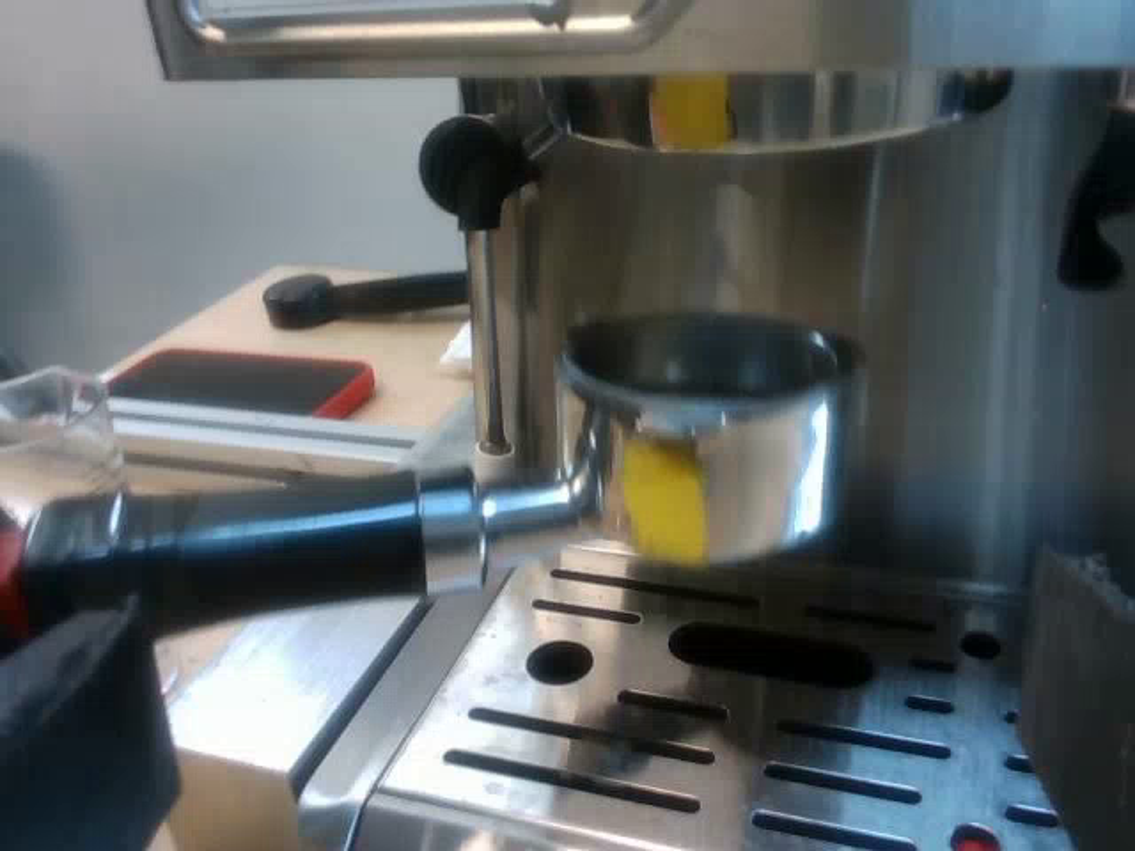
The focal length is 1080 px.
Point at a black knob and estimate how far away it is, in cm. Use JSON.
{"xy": [467, 163], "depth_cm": 29.8}
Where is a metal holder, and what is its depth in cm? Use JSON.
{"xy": [710, 444], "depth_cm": 20.6}
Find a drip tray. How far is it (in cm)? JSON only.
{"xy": [745, 727], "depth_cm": 27.7}
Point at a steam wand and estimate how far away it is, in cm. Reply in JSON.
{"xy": [481, 320], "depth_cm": 32.1}
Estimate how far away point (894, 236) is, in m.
0.28
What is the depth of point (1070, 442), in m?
0.29
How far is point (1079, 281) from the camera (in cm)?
21.2
